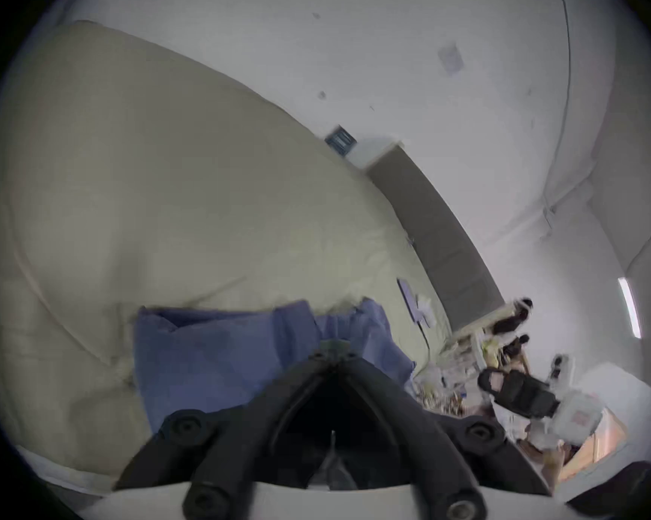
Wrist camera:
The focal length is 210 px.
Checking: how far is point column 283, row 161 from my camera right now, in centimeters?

56.8 centimeters.

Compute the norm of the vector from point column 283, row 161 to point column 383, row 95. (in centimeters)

87.6 centimeters.

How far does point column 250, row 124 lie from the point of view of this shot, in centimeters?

53.8 centimeters.

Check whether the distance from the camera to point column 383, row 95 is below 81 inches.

Yes.

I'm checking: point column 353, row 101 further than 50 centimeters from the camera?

Yes.

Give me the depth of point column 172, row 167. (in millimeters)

259 millimeters.

